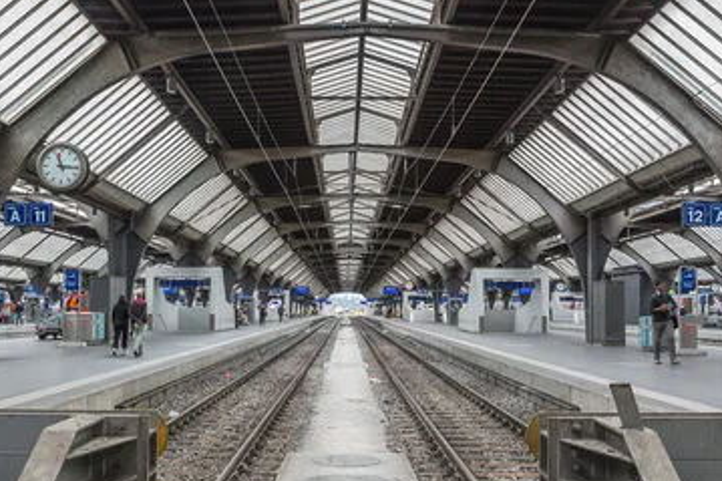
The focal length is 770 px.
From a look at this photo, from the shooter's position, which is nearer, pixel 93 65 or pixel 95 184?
pixel 93 65

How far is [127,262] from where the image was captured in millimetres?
30013

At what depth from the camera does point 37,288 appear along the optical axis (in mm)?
54431

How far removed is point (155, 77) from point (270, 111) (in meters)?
4.68

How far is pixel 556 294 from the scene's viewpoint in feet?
215

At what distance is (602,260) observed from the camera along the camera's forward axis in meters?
29.2

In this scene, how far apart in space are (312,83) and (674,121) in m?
10.2

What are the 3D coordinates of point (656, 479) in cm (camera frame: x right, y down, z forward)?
(121, 98, 315)

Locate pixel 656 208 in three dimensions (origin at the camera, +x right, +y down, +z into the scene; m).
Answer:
(10.64, -1.13, 28.22)

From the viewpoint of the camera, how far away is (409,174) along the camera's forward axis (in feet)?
119

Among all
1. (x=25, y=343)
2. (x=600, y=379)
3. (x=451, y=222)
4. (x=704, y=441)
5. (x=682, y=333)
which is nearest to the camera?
(x=704, y=441)

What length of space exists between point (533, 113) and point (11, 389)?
60.0 feet

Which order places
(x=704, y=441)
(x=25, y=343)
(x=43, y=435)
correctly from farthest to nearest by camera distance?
(x=25, y=343)
(x=704, y=441)
(x=43, y=435)

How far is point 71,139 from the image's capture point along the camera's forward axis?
22.1 m

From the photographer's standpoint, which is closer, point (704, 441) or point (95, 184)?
point (704, 441)

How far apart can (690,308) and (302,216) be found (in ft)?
77.1

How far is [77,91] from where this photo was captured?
717 inches

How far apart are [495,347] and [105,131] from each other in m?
15.2

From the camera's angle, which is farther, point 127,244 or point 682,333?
point 127,244

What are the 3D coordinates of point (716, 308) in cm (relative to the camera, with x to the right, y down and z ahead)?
(2496, 484, 5473)

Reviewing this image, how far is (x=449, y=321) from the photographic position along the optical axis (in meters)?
62.0

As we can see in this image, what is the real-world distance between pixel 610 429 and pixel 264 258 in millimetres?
60498

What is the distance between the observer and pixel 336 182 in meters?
40.8
